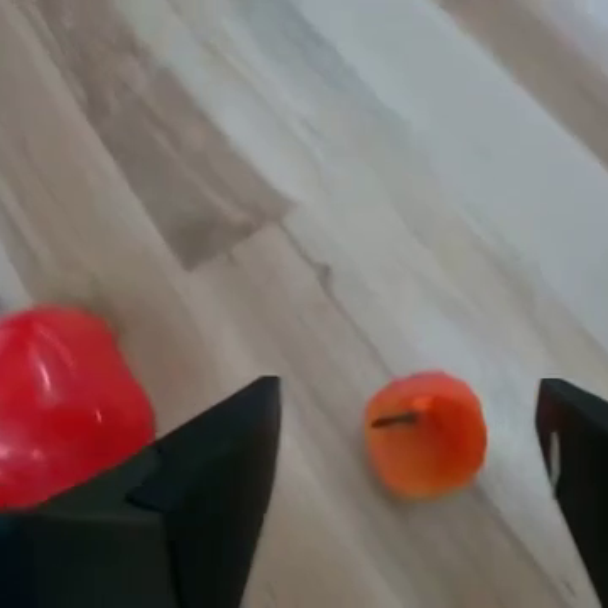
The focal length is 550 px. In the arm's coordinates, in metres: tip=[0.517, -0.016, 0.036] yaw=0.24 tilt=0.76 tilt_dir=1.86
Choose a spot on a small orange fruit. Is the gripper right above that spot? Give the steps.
Small orange fruit: pixel (428, 434)
Where the gripper would land: (406, 423)
Offset right in the image ≈ 0.006 m
Offset up in the image ≈ -0.002 m
Image right, in the arm's axes = (cos(yaw), sin(yaw)) = (cos(0.24), sin(0.24)) = (0.971, 0.238)
Image up, in the arm's axes = (-sin(yaw), cos(yaw)) = (-0.238, 0.971)
Move = offset right × image right + offset up × image up = 0.006 × (0.971, 0.238) + (-0.002) × (-0.238, 0.971) = (0.006, -0.001) m
Goal = tip + move = (0.517, -0.016) + (0.006, -0.001) = (0.523, -0.017) m
Distance to move = √(0.006² + (-0.001)²) = 0.006 m
Lined up (within 0.02 m)? 0.006 < 0.02, so yes
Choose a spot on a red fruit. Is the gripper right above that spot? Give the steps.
Red fruit: pixel (31, 406)
Where the gripper would land: (406, 423)
Offset right in the image ≈ -0.092 m
Offset up in the image ≈ 0.003 m
Image right, in the arm's axes = (cos(yaw), sin(yaw)) = (cos(0.24), sin(0.24)) = (0.971, 0.238)
Image up, in the arm's axes = (-sin(yaw), cos(yaw)) = (-0.238, 0.971)
Move = offset right × image right + offset up × image up = -0.092 × (0.971, 0.238) + 0.003 × (-0.238, 0.971) = (-0.090, -0.019) m
Goal = tip + move = (0.517, -0.016) + (-0.090, -0.019) = (0.427, -0.035) m
Distance to move = √((-0.090)² + (-0.019)²) = 0.092 m
Lined up (within 0.02 m)? 0.092 ≥ 0.02, so no
